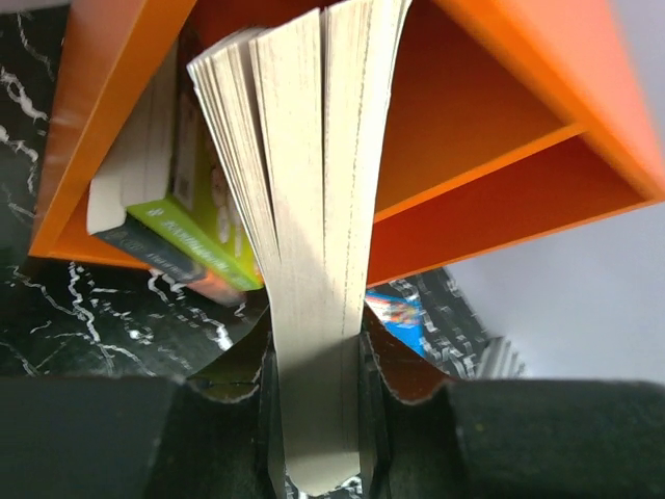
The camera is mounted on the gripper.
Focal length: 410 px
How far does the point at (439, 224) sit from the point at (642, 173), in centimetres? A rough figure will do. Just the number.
20
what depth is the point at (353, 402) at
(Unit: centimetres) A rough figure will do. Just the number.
10
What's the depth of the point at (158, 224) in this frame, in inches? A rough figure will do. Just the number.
9
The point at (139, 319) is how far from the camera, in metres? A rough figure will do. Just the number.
0.35
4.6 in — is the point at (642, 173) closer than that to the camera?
No.
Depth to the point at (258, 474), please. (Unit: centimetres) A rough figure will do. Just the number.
7
